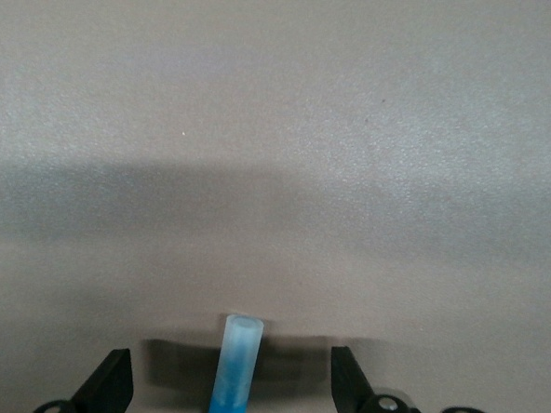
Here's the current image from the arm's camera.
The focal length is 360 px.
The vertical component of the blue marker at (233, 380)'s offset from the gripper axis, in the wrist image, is 0.3cm down.
